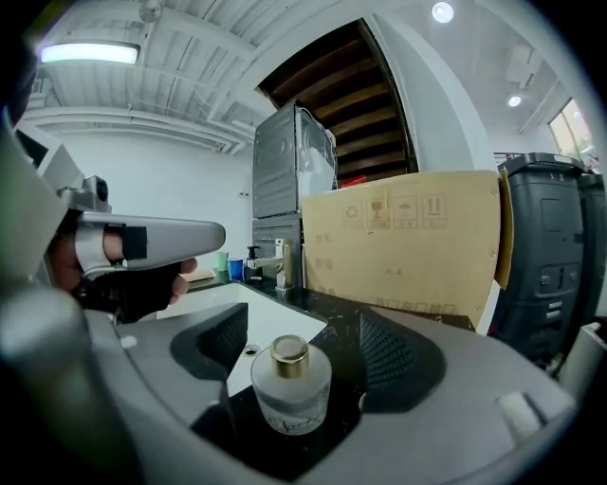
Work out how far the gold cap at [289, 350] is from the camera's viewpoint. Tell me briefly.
That's 9.1 cm.
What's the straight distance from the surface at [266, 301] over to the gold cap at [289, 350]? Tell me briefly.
Around 36.1 cm.
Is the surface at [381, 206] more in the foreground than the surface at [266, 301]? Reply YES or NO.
YES.
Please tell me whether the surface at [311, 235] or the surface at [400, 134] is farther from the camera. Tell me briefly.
The surface at [400, 134] is deeper.
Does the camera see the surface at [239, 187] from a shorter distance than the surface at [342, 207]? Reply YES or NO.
NO.
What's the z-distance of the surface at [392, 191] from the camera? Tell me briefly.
Depth: 27.4 cm.
